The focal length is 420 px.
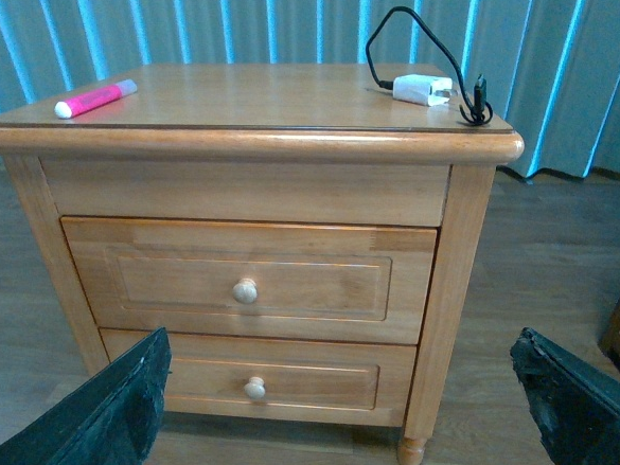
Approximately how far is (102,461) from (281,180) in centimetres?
31.9

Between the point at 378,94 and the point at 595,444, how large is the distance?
1.453 feet

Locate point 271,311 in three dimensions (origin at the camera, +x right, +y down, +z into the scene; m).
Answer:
(-0.041, 0.086, 0.455)

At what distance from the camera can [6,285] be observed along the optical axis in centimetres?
96.4

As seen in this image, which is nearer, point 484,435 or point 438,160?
point 438,160

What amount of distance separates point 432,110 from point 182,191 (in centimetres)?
24.7

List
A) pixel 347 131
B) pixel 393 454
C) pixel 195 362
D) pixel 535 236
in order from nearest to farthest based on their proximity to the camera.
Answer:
1. pixel 347 131
2. pixel 195 362
3. pixel 393 454
4. pixel 535 236

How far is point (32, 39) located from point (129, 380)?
1.630 meters

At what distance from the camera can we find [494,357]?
0.783 metres

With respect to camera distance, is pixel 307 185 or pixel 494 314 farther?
pixel 494 314

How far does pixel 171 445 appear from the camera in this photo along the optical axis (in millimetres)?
629

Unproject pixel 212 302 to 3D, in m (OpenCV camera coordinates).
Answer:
(-0.106, 0.076, 0.455)

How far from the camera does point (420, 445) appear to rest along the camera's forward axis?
1.857ft

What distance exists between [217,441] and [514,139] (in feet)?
1.908

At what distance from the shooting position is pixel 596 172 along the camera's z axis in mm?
1548

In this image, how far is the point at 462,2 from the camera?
1.225 metres

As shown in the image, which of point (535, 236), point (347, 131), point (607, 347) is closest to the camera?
point (347, 131)

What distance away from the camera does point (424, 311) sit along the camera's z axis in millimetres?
446

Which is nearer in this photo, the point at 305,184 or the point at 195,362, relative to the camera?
the point at 305,184

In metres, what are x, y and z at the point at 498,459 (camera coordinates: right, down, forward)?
(0.277, 0.333, 0.611)

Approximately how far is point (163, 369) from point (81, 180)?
0.361 meters

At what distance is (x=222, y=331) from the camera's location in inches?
18.70

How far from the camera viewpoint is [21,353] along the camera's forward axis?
78.6 cm
